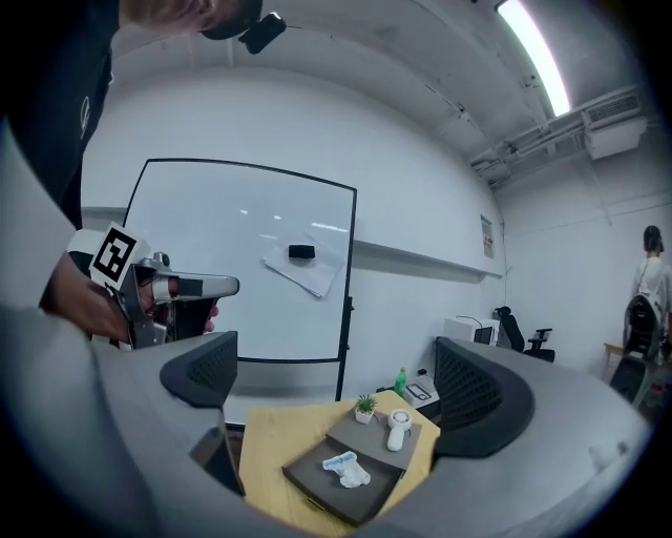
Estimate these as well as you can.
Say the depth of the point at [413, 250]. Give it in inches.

~43.4 inches

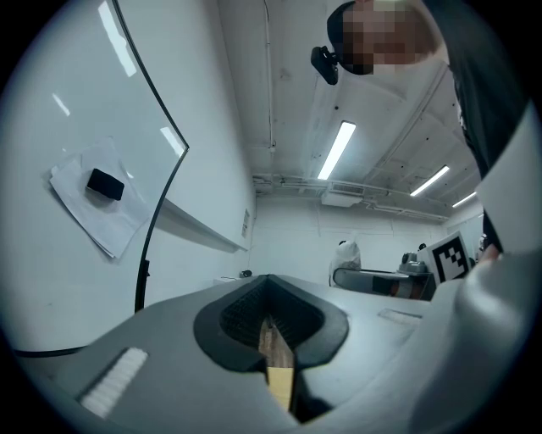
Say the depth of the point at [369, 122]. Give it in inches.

~61.7 inches

